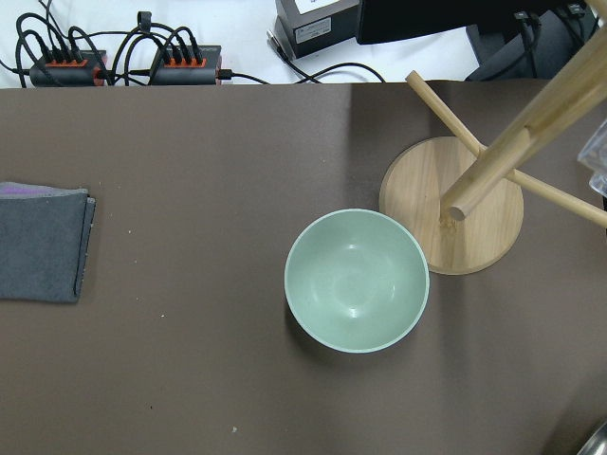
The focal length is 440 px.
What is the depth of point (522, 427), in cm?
42.8
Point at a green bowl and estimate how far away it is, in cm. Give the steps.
Location: (357, 280)
Opposite edges: (285, 281), (428, 281)
Size in pixels = 428 - 285 = 143 px
True size ≈ 13.4 cm
Distance = focal length * true size / size in pixels = 440 * 13.4 / 143 = 41.2 cm
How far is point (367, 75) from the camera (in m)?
0.619
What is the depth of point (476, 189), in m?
0.226
